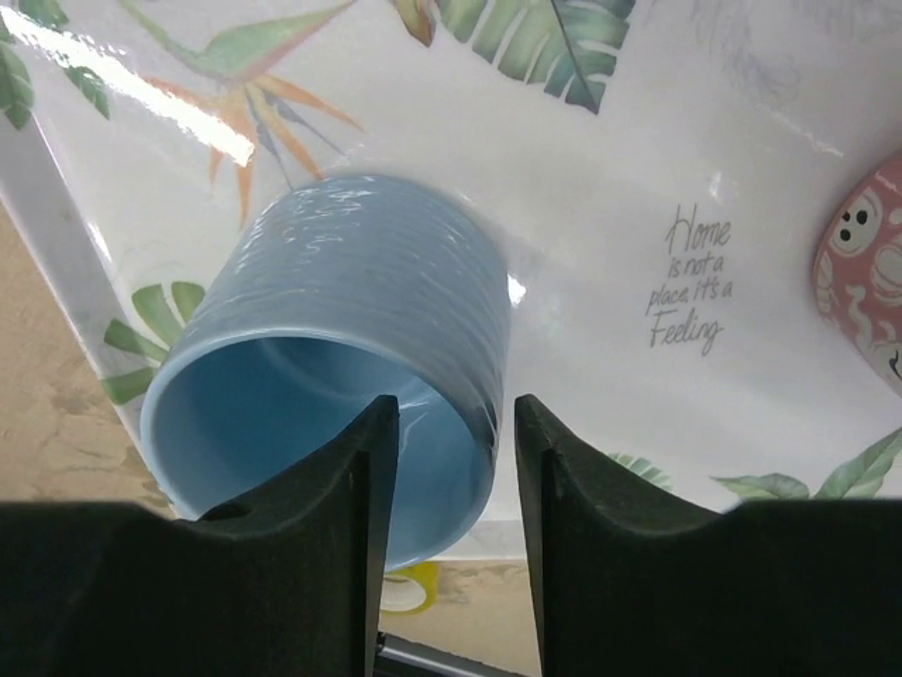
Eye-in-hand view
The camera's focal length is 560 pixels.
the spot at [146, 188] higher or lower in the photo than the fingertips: higher
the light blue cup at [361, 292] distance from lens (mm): 137
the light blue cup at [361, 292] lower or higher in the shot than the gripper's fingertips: higher
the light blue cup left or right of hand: left
